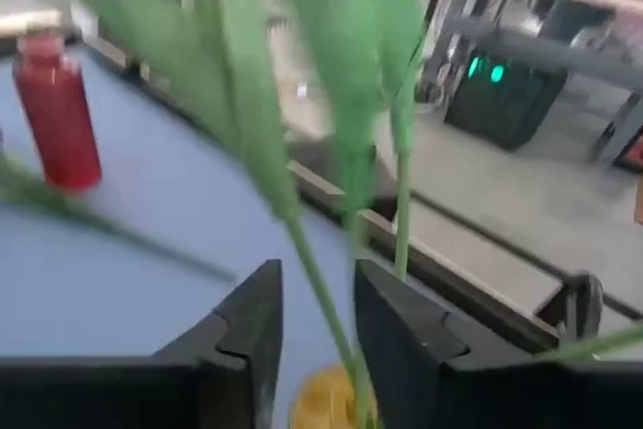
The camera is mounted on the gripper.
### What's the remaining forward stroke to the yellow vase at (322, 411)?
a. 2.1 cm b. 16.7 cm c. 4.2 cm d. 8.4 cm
c

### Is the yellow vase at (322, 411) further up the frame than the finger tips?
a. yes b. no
b

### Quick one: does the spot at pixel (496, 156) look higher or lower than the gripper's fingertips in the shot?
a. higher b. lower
a

